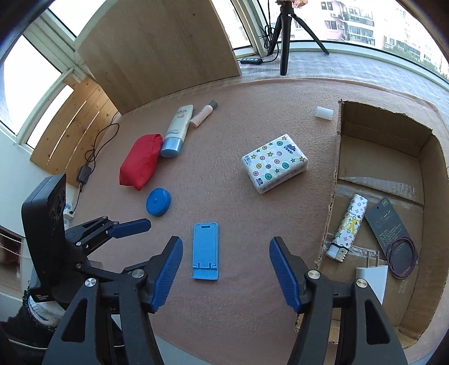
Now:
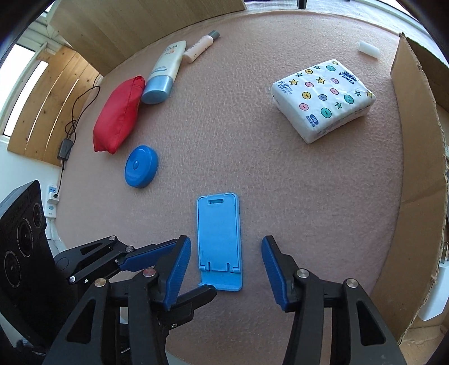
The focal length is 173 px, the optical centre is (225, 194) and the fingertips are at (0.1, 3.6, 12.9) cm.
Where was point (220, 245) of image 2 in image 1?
[206, 252]
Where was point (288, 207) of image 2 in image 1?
[245, 231]
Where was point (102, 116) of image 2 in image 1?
[129, 160]
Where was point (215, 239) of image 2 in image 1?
[203, 249]
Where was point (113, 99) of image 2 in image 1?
[138, 148]
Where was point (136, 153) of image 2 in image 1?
[155, 192]
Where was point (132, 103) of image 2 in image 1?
[154, 155]
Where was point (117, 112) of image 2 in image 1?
[142, 160]
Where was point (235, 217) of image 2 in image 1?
[216, 236]
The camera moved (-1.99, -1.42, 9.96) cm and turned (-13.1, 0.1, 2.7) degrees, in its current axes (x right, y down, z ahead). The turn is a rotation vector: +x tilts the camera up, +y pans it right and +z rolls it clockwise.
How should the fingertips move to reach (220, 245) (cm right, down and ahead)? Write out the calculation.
Match in image 1: (206, 252)
Lens distortion: too large to triangulate
Depth by eye ≈ 13.4 cm
Right of the camera = (x − centre x) × depth ÷ focal length = (220 − 225) × 13.4 ÷ 173 = -0.4 cm
Down from the camera = (y − centre y) × depth ÷ focal length = (245 − 194) × 13.4 ÷ 173 = 4.0 cm
Offset = (right, down, depth) − fingertips = (-0.4, 4.0, 13.4) − (0.1, 3.6, 12.9) = (-0.5, 0.4, 0.5) cm
Would the fingertips close on that exact spot? yes
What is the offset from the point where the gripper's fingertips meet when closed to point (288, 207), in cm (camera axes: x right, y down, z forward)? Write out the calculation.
Match in image 1: (245, 231)
Lens distortion: small
With the camera's turn undone = (245, 231) rotated by (13.1, -0.1, -2.7) degrees = (245, 190)
Parallax in x = 245 − 288 = -43 px
Pixels from centre = 245 − 225 = 20 px
Depth = (focal length × move right − pixels from centre × move ahead) ÷ parallax = (173 × (-1.99) − 20 × 9.96) ÷ (-43) = (-344.27 − 199.2) ÷ (-43) = -543.47 ÷ (-43) = 12.6 cm
Right of the camera ≈ 4.8 cm
Down from the camera ≈ 0.9 cm
Offset = (right, down, depth) − fingertips = (4.8, 0.9, 12.6) − (0.1, 3.6, 12.9) = (4.7, -2.7, -0.3) cm
Would the fingertips close on that exact spot? no
